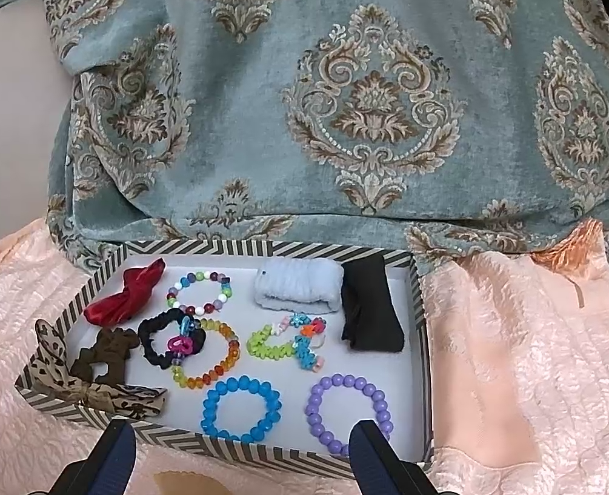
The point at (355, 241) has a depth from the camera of 0.434 m.
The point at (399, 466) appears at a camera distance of 0.080 m.
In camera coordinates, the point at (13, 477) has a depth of 0.184 m.
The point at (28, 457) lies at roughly 0.202 m from the camera.
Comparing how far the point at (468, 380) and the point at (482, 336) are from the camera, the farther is the point at (482, 336).
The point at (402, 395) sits 0.264 m from the camera.
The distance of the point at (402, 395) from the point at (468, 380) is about 0.055 m.
